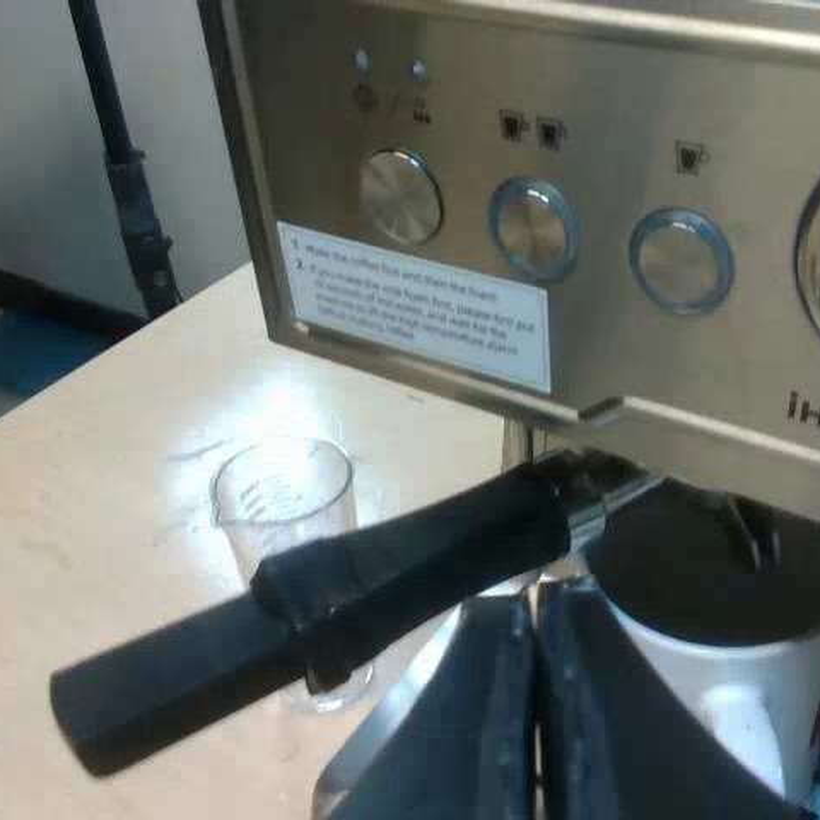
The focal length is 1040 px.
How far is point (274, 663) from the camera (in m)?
0.224
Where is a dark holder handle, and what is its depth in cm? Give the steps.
Pixel: (356, 598)
Edges: (57, 720), (576, 513)
Size in the image = sqrt((576 - 57)^2 + (720 - 513)^2) = 559 px
True size ≈ 12.0 cm
Distance from the camera = focal length * true size / size in the image = 1040 * 12.0 / 559 = 22.3 cm
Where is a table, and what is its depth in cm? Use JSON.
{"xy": [82, 479], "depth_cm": 57.6}
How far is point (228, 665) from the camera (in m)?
0.220
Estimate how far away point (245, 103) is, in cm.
22.1
